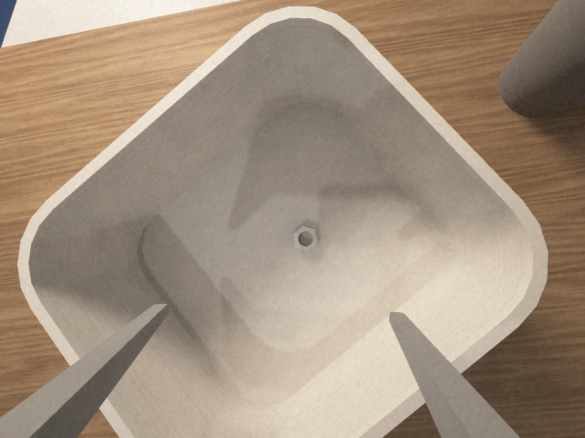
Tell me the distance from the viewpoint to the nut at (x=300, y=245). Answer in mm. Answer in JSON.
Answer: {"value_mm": 192}
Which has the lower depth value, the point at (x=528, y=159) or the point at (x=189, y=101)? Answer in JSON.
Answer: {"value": "point at (x=189, y=101)"}
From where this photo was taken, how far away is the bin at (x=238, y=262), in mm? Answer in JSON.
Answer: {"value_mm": 204}
